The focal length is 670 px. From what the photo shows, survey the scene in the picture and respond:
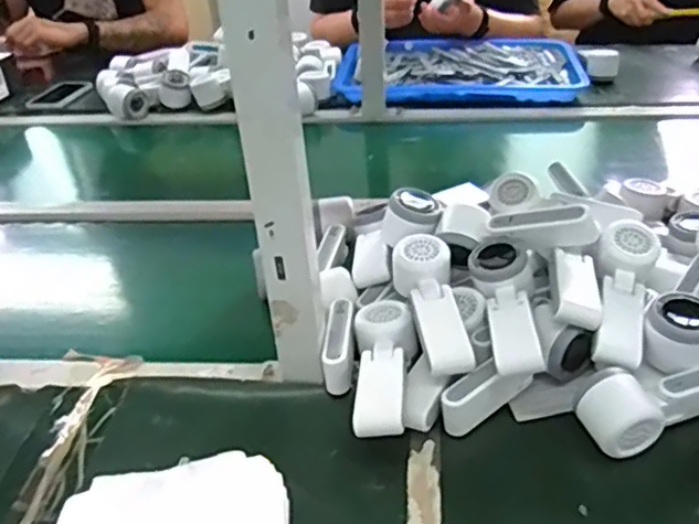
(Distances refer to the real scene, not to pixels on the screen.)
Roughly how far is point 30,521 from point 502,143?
1.27 metres

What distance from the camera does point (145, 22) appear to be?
1605mm

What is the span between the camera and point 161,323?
2.54 meters

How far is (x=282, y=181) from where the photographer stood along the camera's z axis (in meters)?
0.53

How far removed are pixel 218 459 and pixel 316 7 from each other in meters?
1.41

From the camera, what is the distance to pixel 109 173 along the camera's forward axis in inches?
76.15

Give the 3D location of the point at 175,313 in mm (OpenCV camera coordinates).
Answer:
(-649, 193, 2531)

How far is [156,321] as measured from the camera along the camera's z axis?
2531mm

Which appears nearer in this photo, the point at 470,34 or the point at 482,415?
the point at 482,415

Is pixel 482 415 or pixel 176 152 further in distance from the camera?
pixel 176 152

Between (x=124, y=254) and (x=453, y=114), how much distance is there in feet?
5.43

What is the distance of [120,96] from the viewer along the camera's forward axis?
4.066 ft

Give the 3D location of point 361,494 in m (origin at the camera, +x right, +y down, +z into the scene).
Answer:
(0.010, 0.188, 0.544)

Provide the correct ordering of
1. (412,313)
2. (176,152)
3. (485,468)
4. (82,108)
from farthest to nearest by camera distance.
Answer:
(176,152) > (82,108) > (412,313) > (485,468)

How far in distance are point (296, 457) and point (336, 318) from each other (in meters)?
0.14

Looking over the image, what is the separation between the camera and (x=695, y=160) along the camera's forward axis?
5.208 feet

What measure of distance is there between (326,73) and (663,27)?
79.0 centimetres

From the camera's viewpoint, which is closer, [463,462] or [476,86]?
[463,462]

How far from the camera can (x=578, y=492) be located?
530 mm

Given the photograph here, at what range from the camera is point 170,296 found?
249.8cm

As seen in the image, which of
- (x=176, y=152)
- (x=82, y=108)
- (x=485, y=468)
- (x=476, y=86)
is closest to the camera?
(x=485, y=468)

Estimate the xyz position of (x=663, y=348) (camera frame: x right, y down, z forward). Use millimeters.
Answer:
(279, 77, 589)

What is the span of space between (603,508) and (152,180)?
1629mm
